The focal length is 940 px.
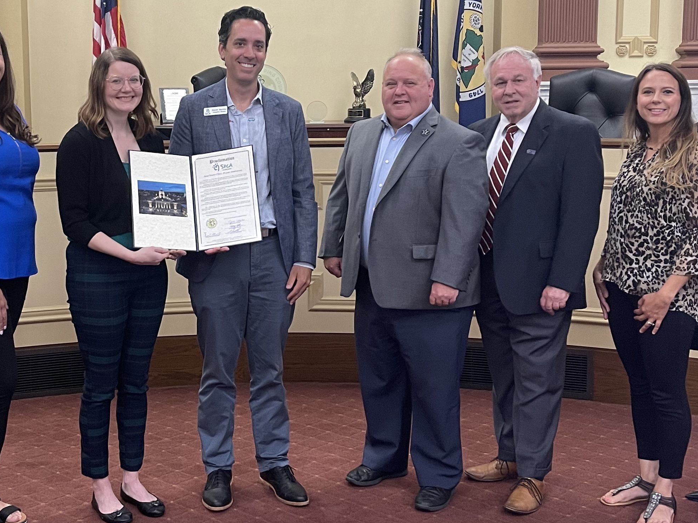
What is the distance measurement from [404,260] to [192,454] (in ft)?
3.84

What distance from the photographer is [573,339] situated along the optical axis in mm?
4363

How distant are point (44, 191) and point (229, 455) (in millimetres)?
1651

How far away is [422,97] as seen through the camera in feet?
9.52

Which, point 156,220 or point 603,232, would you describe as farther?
point 603,232

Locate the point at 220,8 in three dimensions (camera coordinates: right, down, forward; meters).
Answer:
(-0.85, -1.68, 6.09)

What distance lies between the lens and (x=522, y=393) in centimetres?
311

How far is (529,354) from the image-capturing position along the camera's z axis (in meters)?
3.05

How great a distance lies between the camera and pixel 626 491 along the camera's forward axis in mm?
3159

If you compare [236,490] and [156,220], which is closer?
[156,220]

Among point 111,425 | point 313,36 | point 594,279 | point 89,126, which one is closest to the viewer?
point 89,126

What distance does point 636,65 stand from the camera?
20.1 ft

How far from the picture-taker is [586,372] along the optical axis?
4.37 metres

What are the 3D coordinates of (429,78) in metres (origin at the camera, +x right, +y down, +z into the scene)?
(0.24, -0.56, 2.89)

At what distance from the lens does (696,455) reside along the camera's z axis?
365cm

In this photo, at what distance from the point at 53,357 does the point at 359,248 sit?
1.84 meters

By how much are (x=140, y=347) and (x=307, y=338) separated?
5.94 feet

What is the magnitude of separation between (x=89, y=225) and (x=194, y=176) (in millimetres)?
356

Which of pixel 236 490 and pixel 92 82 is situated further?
pixel 236 490

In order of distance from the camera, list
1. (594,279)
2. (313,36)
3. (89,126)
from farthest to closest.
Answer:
(313,36) > (594,279) > (89,126)

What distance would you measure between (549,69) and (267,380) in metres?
3.73

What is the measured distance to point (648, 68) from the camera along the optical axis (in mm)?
2845

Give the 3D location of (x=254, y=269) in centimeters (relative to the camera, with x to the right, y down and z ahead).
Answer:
(-30, 2, 290)
